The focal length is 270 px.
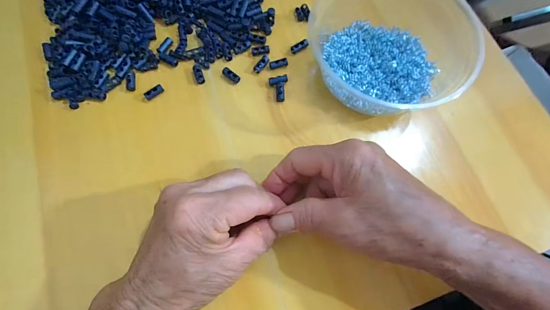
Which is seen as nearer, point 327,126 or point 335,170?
point 335,170

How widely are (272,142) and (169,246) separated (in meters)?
0.127

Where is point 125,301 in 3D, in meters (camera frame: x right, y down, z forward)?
(-0.088, 0.086, 0.159)

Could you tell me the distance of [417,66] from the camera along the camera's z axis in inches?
9.75

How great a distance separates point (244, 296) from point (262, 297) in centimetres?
1.4

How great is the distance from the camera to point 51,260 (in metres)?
0.213

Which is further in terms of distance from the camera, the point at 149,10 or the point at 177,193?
the point at 149,10

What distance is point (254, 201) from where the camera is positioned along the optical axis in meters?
0.178

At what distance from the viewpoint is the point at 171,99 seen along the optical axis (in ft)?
0.850

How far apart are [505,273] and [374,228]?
66 millimetres

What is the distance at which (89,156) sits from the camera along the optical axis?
240 mm

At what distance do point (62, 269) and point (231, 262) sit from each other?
14.5 cm

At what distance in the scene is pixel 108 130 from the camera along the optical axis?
245mm

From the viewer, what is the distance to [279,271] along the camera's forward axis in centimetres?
21.5

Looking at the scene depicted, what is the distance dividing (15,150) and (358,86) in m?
0.310

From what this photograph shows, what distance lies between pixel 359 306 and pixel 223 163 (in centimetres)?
15.9

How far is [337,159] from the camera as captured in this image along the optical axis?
173 mm

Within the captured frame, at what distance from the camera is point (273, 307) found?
206mm

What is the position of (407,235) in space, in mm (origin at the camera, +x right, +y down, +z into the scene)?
(73, 44, 148)

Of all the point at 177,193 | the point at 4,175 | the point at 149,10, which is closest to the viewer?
the point at 177,193

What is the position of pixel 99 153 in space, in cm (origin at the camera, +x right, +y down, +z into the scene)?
(-15.6, -0.2, 24.0)

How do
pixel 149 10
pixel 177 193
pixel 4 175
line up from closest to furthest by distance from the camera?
pixel 177 193 < pixel 4 175 < pixel 149 10

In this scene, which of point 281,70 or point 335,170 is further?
point 281,70
